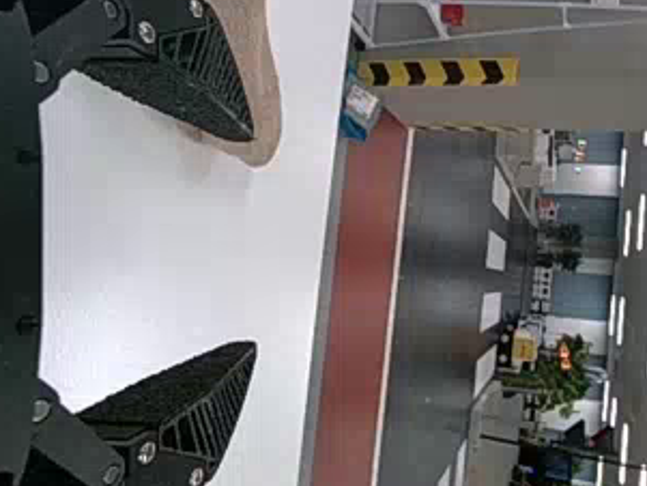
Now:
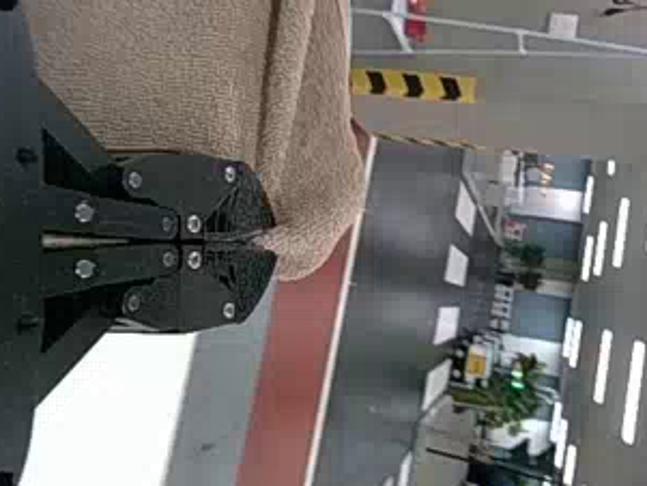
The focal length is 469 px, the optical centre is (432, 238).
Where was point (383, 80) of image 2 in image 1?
[422, 70]
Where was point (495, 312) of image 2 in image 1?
[536, 295]
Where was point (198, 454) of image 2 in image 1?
hidden
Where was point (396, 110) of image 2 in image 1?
[435, 99]
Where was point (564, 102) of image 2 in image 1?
[612, 74]
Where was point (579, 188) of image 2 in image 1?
[613, 162]
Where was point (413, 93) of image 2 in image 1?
[453, 80]
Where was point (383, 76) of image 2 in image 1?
[421, 66]
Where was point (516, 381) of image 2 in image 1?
[564, 363]
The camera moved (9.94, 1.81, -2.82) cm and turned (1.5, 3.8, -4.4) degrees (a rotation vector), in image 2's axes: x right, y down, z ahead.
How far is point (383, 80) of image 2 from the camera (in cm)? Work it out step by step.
Same point in image 1: (422, 70)
Lens distortion: small
With the camera's turn undone = (422, 70) rotated by (-1.5, -3.8, 4.4) degrees = (403, 82)
Shift in x = 403 − 383 = 20 px
Pixels from centre = 403 − 432 = -29 px
Depth = (focal length × move right − pixels from centre × move ahead) ÷ shift = (469 × 9.94 − (-29) × (-2.82)) ÷ 20 = (4661.86 − 81.78) ÷ 20 = 4580.08 ÷ 20 = 229.0 cm
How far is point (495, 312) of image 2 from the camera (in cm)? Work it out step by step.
Same point in image 1: (536, 295)
Lens distortion: small
With the camera's turn undone = (536, 295) rotated by (-1.5, -3.8, 4.4) degrees = (499, 313)
Shift in x = 499 − 495 = 4 px, too small to triangulate
Depth by eye ≈ 1541.5 cm
